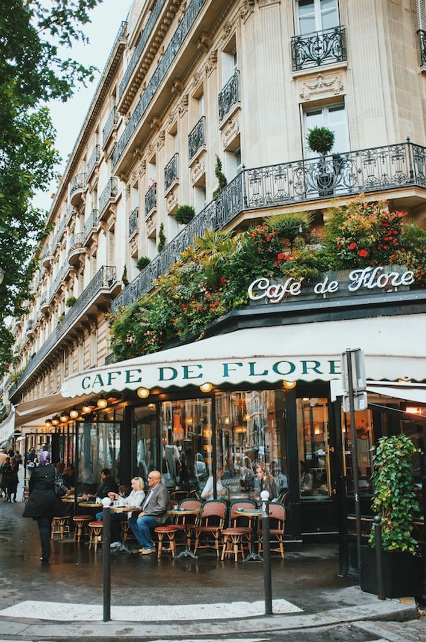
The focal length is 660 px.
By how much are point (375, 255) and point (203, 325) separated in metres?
4.20

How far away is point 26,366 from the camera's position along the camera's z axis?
2301 inches

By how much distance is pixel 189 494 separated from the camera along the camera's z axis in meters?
13.3

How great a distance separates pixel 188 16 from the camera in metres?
19.3

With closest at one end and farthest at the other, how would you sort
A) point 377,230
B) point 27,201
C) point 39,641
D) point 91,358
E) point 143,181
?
point 39,641 < point 377,230 < point 27,201 < point 143,181 < point 91,358

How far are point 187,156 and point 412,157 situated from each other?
843 cm

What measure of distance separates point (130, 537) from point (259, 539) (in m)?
3.21

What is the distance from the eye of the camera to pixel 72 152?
39656mm

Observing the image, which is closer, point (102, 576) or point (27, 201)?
point (102, 576)

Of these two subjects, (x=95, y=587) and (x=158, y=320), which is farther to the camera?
(x=158, y=320)

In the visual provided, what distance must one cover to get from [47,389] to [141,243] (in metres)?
25.7

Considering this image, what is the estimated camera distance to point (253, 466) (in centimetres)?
1241

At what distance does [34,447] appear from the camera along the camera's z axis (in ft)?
129

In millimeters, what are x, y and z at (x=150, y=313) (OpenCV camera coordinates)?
(-1676, -191, 17578)

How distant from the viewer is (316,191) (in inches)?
551

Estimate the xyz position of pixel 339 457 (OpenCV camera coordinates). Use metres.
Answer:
(1.73, 1.87, 8.99)

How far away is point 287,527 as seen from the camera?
38.5ft

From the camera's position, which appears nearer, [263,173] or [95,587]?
[95,587]

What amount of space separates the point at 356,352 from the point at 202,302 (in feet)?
25.2

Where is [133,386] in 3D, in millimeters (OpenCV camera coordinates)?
(-1297, 1065, 10680)

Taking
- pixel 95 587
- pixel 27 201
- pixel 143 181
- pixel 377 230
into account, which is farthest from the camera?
pixel 143 181

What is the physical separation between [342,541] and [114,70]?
27.2 meters

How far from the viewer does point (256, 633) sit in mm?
6355
